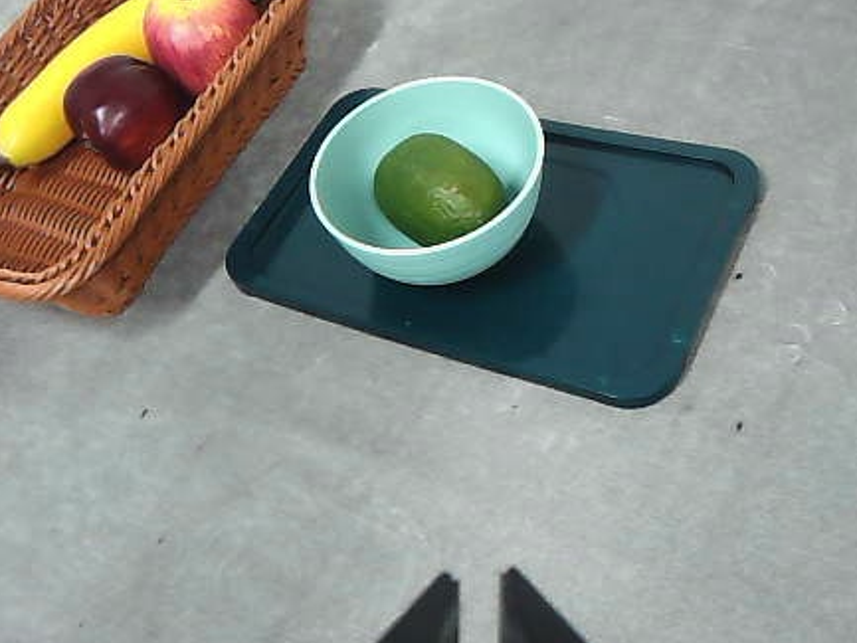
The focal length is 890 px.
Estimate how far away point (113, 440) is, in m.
0.466
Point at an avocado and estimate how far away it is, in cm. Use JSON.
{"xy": [442, 190], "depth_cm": 43.8}
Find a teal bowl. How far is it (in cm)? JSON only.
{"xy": [345, 210], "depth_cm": 46.0}
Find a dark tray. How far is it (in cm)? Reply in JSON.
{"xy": [656, 291], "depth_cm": 44.4}
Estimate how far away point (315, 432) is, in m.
0.444
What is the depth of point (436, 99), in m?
0.476
